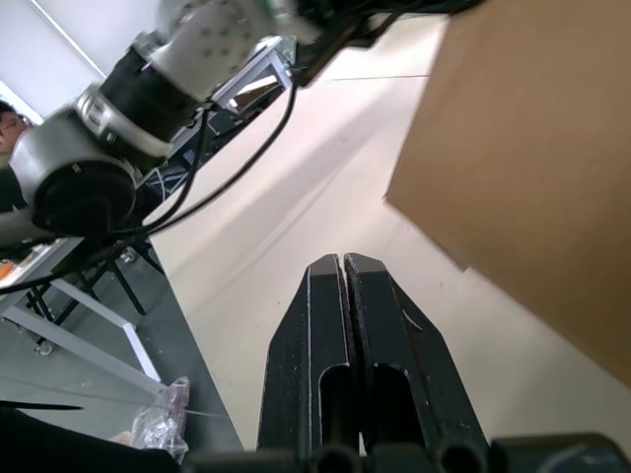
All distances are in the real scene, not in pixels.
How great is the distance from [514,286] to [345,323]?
139 millimetres

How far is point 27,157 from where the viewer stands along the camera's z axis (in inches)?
8.96

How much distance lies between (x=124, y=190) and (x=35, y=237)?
6.5 centimetres

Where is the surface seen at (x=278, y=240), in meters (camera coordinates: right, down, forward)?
(-0.031, 0.003, 0.372)

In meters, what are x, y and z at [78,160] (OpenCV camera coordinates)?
(-0.140, -0.047, 0.231)

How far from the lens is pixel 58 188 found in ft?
0.754

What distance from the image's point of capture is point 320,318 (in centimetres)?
7.0

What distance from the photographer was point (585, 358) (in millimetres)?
171

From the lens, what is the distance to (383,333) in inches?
2.58

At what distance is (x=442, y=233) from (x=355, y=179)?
181 mm

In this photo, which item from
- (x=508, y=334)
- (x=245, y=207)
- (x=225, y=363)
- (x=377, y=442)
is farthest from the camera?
(x=245, y=207)

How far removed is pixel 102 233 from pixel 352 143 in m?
0.265

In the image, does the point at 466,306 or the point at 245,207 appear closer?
the point at 466,306

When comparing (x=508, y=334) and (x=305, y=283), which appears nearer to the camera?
(x=305, y=283)

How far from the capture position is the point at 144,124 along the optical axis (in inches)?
9.85

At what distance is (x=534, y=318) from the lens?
7.61 inches

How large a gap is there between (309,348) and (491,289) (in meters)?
0.182

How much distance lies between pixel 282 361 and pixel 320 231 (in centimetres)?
27.9

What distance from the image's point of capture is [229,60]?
25.2 centimetres

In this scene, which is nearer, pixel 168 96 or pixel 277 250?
pixel 168 96

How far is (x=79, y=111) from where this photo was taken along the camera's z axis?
9.70 inches

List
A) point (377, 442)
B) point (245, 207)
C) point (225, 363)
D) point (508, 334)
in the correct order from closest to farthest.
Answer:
1. point (377, 442)
2. point (508, 334)
3. point (225, 363)
4. point (245, 207)

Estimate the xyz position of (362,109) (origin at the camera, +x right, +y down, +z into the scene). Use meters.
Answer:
(0.061, -0.153, 0.463)
